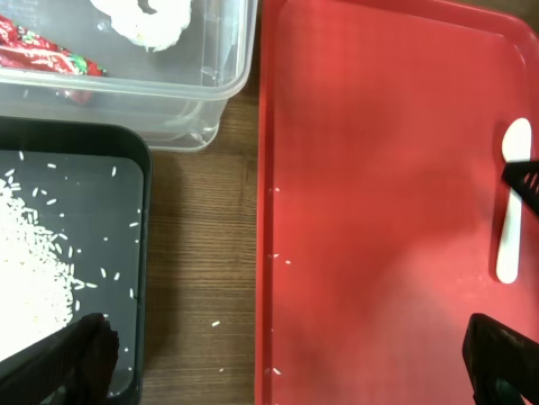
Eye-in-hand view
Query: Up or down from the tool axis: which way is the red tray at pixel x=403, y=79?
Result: up
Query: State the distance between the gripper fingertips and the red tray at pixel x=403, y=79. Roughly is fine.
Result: 31 centimeters
